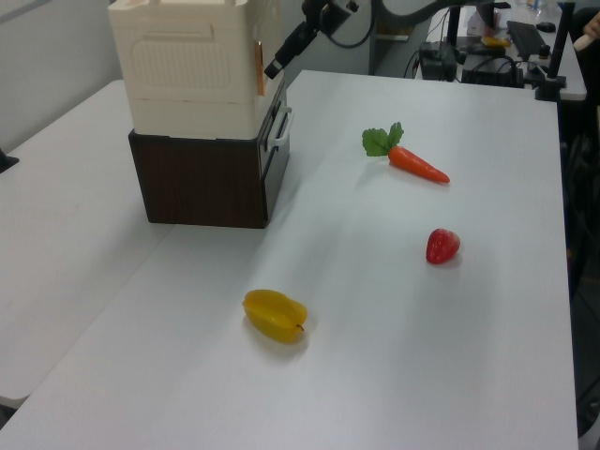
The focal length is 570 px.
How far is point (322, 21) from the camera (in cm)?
96.6
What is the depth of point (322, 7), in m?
0.955
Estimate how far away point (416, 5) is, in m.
0.819
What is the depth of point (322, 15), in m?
0.961
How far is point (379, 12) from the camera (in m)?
0.853
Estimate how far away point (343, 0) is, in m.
0.935
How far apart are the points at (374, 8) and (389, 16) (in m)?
0.032
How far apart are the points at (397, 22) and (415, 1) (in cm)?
4.3
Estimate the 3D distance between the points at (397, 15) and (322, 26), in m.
0.178
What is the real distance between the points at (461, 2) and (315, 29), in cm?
26.2
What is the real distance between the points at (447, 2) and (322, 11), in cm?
22.8
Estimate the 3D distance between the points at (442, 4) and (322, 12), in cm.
22.2
